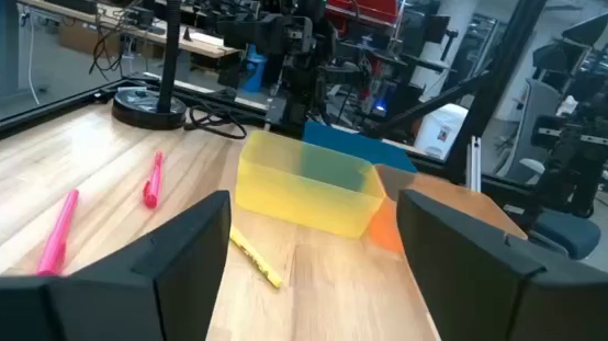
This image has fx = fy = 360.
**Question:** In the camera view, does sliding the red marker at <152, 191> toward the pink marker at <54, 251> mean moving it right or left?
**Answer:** left

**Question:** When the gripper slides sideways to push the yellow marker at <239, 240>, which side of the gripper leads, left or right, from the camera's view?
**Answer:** left

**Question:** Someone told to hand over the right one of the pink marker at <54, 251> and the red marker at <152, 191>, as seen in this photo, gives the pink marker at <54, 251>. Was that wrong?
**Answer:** yes

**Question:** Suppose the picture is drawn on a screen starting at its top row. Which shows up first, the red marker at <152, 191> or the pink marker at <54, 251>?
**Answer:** the red marker

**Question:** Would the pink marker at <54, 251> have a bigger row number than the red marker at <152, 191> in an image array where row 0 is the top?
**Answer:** yes

